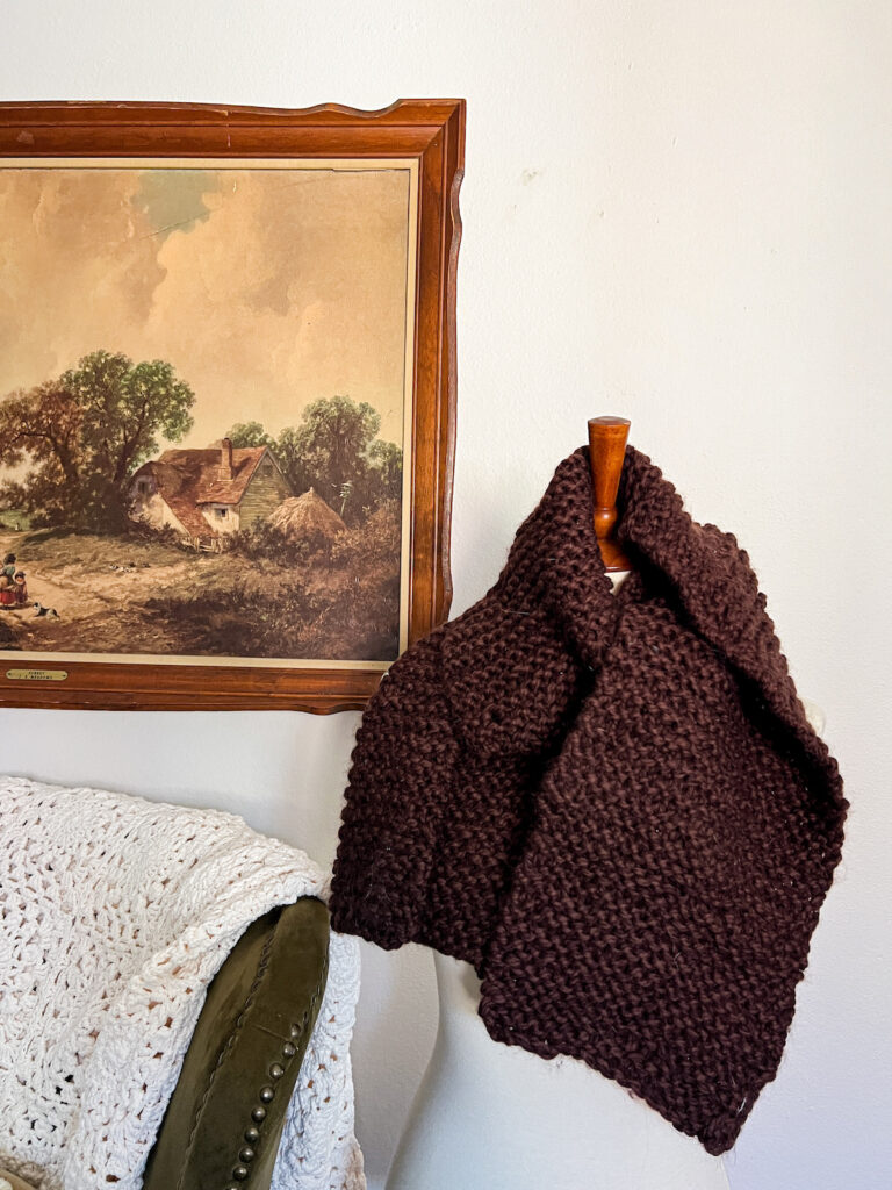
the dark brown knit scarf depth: 88.6 cm
